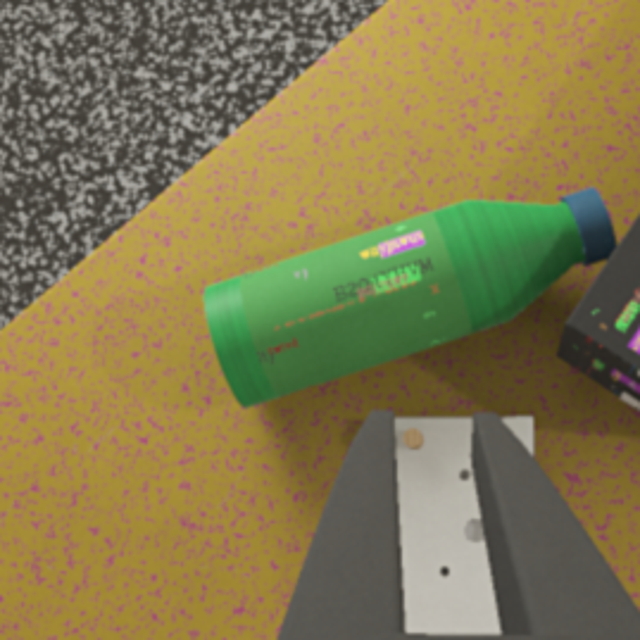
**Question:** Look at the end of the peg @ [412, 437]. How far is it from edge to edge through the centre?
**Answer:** Approx. 0.7cm

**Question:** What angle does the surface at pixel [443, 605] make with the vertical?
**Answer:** Approx. 90 deg

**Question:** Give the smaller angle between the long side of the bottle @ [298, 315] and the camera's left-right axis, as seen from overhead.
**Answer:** Approx. 16 deg

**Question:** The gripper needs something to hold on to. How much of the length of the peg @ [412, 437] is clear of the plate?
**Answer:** Approx. 1.1cm

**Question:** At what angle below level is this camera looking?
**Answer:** Approx. 73 deg

